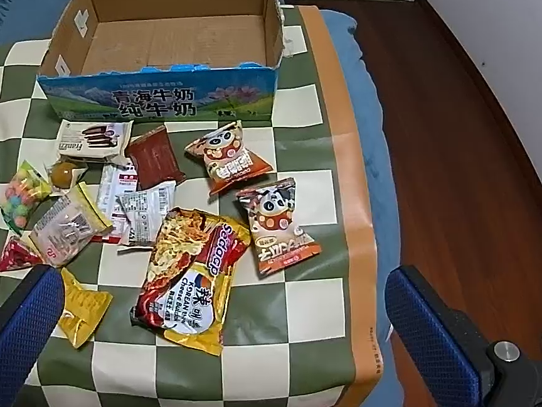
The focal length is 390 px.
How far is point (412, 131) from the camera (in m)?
1.612
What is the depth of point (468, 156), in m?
1.542
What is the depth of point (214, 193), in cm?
51.4
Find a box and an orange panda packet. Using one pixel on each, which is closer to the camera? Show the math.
Box: at (169, 43), depth ≈ 66.1 cm
Orange panda packet: at (284, 244), depth ≈ 47.6 cm
Comparison: 47.6 < 66.1
Closer to the camera: orange panda packet
